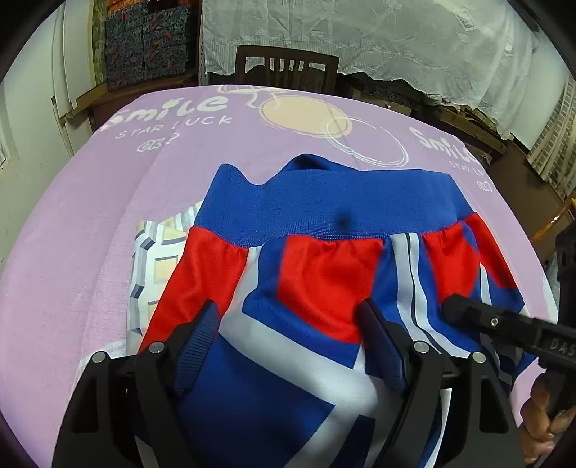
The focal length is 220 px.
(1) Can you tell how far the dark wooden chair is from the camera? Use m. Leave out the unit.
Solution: 0.618
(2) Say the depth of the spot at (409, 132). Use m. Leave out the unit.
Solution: 0.369
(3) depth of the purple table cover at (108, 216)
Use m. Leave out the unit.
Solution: 0.152
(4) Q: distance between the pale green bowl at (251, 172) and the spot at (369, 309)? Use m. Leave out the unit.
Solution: no pale green bowl in this image
